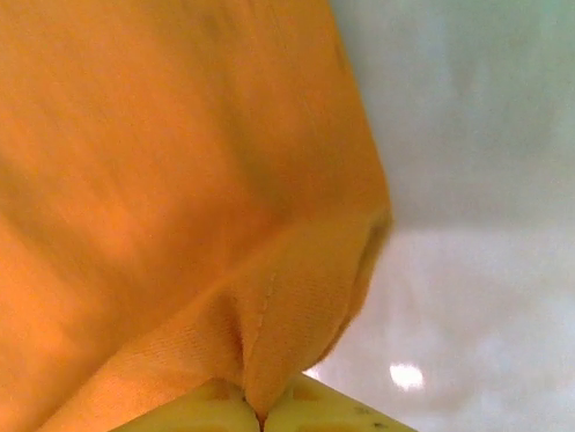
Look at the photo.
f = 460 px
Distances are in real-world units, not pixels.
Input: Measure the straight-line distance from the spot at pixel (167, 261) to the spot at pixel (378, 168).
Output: approx 63 mm
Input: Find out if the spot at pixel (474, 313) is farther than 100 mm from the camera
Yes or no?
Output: Yes.
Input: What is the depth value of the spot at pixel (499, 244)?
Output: Estimated at 128 mm.
